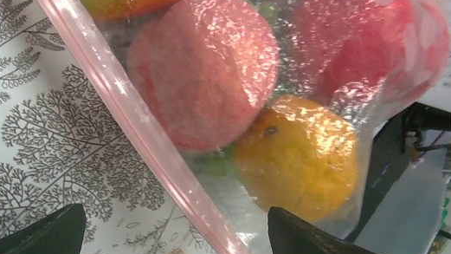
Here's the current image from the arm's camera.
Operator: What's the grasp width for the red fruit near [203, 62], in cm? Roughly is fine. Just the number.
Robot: 7
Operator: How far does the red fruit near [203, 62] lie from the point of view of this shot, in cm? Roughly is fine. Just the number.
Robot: 14
